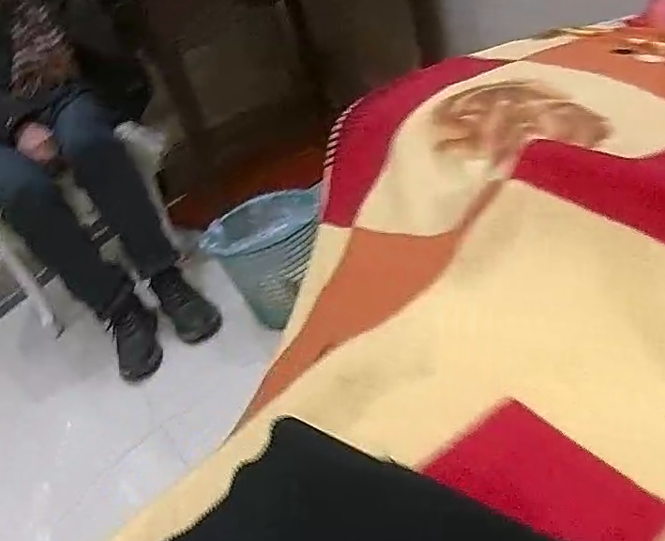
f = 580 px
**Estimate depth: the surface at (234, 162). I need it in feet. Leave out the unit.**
7.1

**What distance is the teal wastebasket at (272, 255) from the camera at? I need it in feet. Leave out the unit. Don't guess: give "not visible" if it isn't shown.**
3.7

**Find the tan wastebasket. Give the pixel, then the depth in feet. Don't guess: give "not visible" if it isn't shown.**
not visible

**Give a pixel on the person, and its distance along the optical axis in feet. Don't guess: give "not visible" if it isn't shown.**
(55, 132), 4.2 ft

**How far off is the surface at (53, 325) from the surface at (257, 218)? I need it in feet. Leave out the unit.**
2.6

